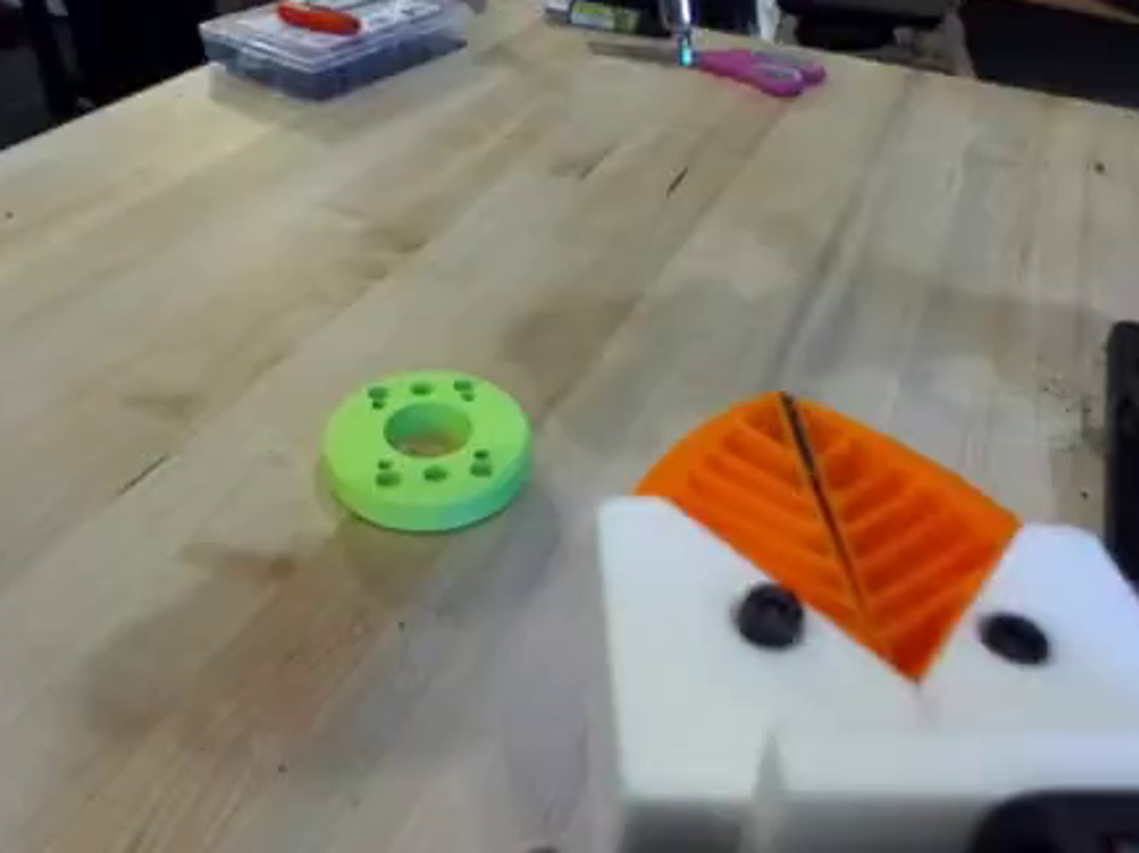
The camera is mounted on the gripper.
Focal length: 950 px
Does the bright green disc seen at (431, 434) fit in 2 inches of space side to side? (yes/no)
no
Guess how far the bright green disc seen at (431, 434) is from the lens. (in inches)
17.2
